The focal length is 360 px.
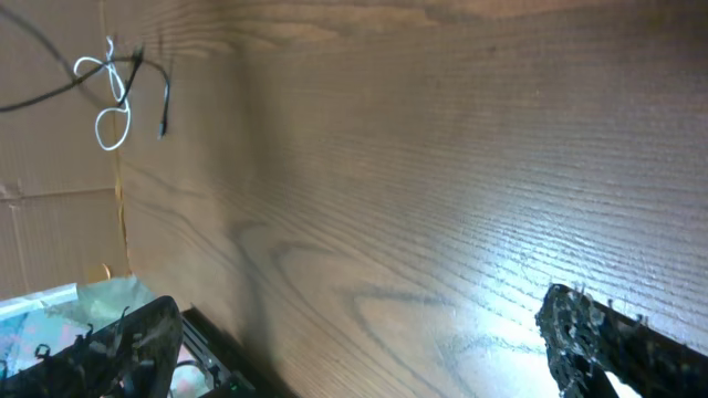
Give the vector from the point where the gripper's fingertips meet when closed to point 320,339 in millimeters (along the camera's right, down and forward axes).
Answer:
(-30, 107, 261)

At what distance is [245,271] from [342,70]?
279mm

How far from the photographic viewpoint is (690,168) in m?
0.153

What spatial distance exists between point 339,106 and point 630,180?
0.658 feet

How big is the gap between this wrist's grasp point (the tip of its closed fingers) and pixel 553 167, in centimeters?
15.3

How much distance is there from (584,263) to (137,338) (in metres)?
0.201

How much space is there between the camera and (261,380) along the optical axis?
0.437m

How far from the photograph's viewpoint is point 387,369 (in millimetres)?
297

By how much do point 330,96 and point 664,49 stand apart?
0.212m

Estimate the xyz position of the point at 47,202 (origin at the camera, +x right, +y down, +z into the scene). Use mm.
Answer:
(-606, 11, 708)

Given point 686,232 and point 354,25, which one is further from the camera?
point 354,25

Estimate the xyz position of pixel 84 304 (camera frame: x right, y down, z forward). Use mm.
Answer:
(-602, 243, 804)

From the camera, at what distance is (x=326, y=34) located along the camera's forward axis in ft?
0.956

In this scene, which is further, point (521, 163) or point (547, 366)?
point (521, 163)

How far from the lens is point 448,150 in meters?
0.231

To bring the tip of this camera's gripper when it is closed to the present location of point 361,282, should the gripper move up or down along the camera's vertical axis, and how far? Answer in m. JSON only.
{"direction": "down", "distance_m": 0.037}

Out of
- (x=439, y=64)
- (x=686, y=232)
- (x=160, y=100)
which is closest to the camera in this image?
(x=686, y=232)

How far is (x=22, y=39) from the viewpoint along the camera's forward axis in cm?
64.0

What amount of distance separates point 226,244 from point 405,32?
13.80 inches

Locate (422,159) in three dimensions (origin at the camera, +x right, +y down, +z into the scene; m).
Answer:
(0.049, -0.026, 0.246)

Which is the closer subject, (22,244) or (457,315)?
(457,315)

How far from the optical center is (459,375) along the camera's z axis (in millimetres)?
249

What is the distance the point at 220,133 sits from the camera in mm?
438

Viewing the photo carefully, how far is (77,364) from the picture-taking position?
6.4cm

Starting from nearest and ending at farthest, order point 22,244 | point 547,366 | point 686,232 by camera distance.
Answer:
point 547,366 → point 686,232 → point 22,244

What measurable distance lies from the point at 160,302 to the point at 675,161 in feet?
0.676

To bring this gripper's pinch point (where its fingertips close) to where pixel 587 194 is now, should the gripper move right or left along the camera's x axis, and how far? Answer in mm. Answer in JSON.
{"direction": "right", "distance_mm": 120}
